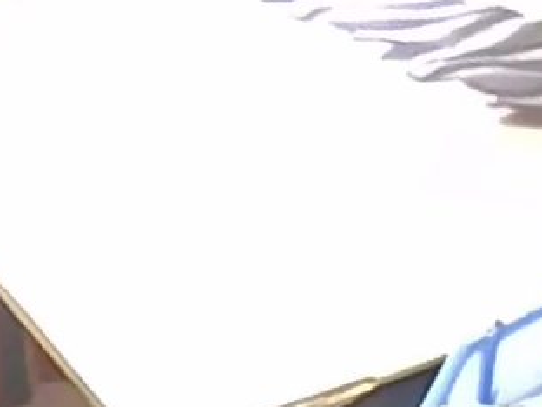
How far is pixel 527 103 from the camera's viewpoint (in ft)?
3.778

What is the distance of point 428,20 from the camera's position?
4.489 ft

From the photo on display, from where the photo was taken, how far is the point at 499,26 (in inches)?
52.62

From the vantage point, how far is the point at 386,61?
124.4cm

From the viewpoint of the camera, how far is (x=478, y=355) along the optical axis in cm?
67.9

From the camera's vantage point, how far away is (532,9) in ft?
4.591
